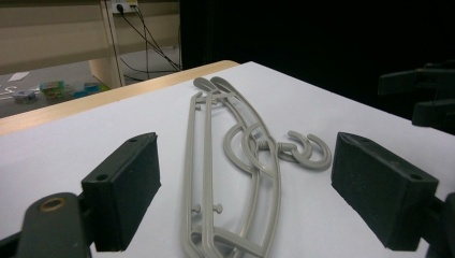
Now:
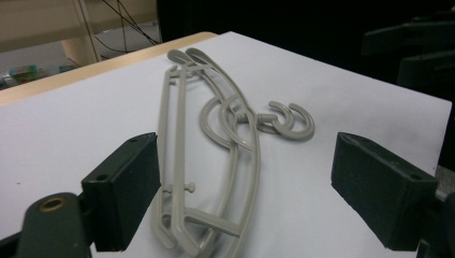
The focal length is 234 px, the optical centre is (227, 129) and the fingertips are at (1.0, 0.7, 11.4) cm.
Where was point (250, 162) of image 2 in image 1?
[271, 188]
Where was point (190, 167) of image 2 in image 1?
[216, 189]
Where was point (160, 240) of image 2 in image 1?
[189, 256]
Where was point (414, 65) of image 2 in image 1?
[427, 109]
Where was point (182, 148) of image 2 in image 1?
[208, 171]
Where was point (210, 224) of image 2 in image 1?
[237, 244]
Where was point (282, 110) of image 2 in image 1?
[301, 140]
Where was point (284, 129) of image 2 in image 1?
[303, 158]
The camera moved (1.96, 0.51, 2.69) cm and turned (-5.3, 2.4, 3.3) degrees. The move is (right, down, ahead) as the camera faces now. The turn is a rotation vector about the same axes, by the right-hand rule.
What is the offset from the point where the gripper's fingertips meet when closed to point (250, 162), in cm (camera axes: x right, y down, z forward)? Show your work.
Same point in image 1: (271, 188)
Lens distortion: small
With the camera's turn undone = (271, 188) rotated by (5.3, -2.4, -3.3) degrees = (263, 163)
Parallax in x = 263 − 250 = 13 px
Pixels from centre = 263 − 227 = 36 px
Depth = (focal length × move right − pixels from centre × move ahead) ÷ parallax = (234 × 1.96 − 36 × 2.69) ÷ 13 = (458.64 − 96.84) ÷ 13 = 361.8 ÷ 13 = 27.8 cm
Right of the camera = (x − centre x) × depth ÷ focal length = (250 − 227) × 27.8 ÷ 234 = 2.7 cm
Down from the camera = (y − centre y) × depth ÷ focal length = (162 − 129) × 27.8 ÷ 234 = 3.9 cm
From the fingertips = (right, down, depth) − fingertips = (2.7, 3.9, 27.8) − (1.0, 0.7, 11.4) = (1.7, 3.2, 16.4) cm
Between the fingers? no
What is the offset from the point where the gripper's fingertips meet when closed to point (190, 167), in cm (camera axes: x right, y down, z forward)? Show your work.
Same point in image 1: (216, 189)
Lens distortion: small
With the camera's turn undone = (216, 189) rotated by (5.3, -2.4, -3.3) degrees = (209, 167)
Parallax in x = 209 − 190 = 19 px
Pixels from centre = 209 − 227 = -18 px
Depth = (focal length × move right − pixels from centre × move ahead) ÷ parallax = (234 × 1.96 − (-18) × 2.69) ÷ 19 = (458.64 − (-48.42)) ÷ 19 = 507.06 ÷ 19 = 26.7 cm
Right of the camera = (x − centre x) × depth ÷ focal length = (190 − 227) × 26.7 ÷ 234 = -4.2 cm
Down from the camera = (y − centre y) × depth ÷ focal length = (167 − 129) × 26.7 ÷ 234 = 4.3 cm
From the fingertips = (right, down, depth) − fingertips = (-4.2, 4.3, 26.7) − (1.0, 0.7, 11.4) = (-5.2, 3.6, 15.3) cm
Between the fingers? no
